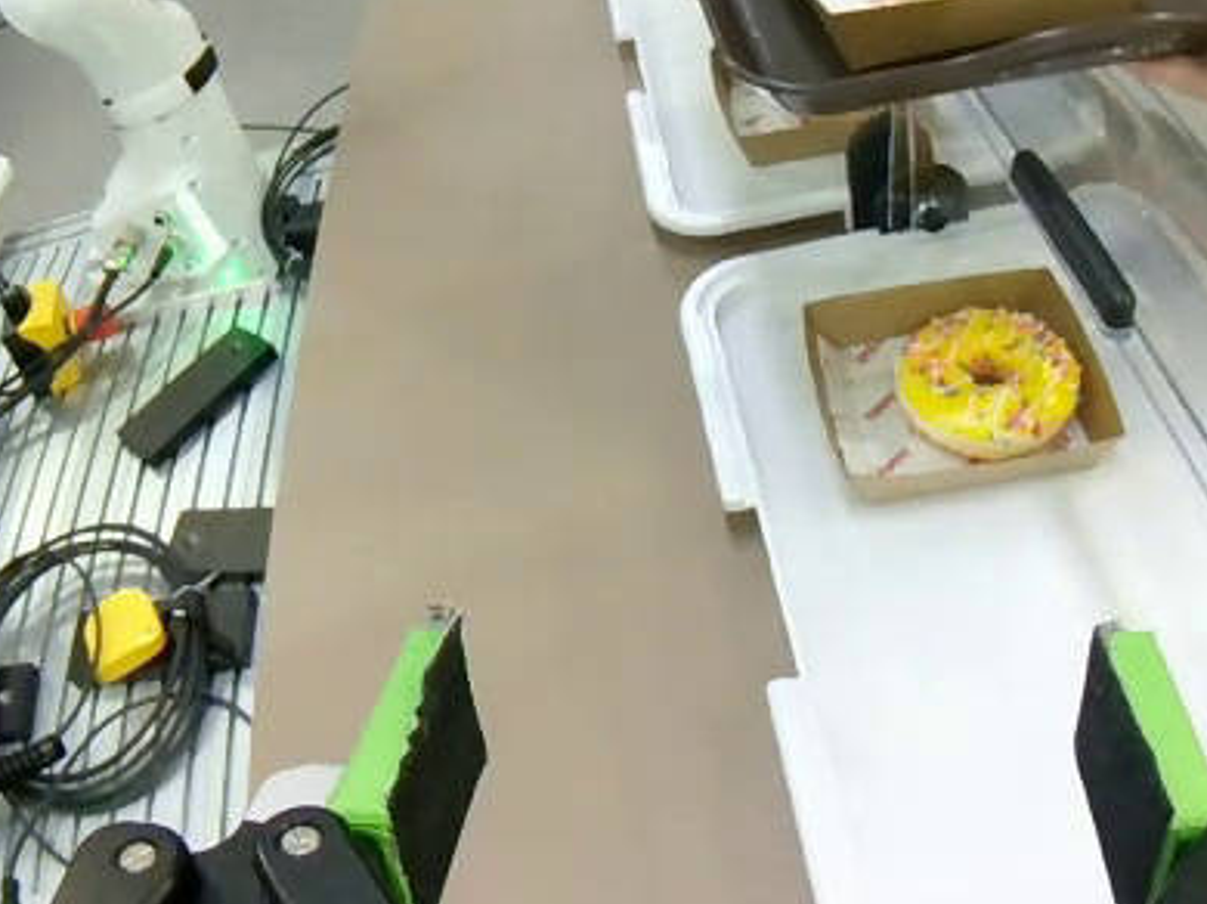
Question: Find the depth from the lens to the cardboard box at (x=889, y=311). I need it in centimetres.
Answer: 62.0 cm

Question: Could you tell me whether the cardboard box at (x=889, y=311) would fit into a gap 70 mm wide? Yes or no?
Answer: no

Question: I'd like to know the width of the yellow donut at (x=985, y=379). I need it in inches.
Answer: 3.6 in

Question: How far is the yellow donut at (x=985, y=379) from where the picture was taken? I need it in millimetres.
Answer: 567 mm

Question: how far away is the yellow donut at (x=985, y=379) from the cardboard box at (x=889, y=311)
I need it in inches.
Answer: 3.0 in

